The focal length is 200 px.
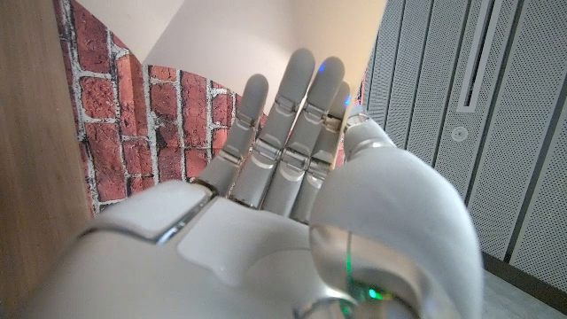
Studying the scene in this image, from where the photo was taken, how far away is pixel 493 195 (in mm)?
938

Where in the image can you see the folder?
(256, 36)

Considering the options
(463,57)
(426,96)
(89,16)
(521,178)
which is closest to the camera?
(89,16)

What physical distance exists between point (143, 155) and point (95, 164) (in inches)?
3.91

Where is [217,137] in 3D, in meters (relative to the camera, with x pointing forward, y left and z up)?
(0.573, 0.203, 0.077)

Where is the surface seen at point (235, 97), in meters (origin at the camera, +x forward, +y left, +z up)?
(0.566, 0.150, 0.182)

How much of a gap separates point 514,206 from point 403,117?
27.20 inches

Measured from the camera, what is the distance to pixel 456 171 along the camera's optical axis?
1.070 meters

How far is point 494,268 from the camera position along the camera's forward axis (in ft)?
3.074

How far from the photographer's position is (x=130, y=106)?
492 mm

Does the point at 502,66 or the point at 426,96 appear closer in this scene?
the point at 502,66

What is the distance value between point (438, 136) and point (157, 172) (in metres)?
1.387

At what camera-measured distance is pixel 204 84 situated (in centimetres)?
52.8

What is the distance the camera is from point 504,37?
89.3 centimetres

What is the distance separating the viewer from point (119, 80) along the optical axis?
1.535ft

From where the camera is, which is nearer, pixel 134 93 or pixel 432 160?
pixel 134 93

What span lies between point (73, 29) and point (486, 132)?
4.994ft

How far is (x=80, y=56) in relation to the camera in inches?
16.93
